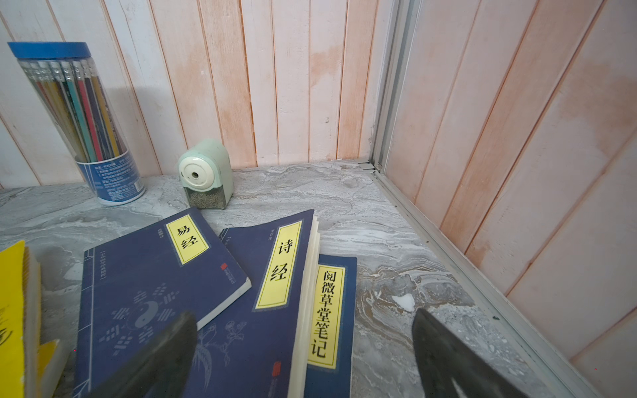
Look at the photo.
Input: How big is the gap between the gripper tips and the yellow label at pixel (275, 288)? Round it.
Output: About 10 centimeters.
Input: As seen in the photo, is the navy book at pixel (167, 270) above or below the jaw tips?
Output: Above.
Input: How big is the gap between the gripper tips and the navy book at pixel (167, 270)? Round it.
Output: About 21 centimeters.
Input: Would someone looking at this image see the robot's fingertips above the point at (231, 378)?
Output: Yes.
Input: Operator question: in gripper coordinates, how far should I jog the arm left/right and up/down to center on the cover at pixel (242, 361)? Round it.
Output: 4 centimeters to the left, 7 centimeters down.
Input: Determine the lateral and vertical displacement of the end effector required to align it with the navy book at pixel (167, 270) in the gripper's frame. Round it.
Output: 15 centimeters to the left, 9 centimeters down.
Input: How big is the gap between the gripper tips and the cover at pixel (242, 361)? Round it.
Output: About 9 centimeters.
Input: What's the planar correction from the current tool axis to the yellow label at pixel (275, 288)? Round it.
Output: 3 centimeters to the left, 6 centimeters down.
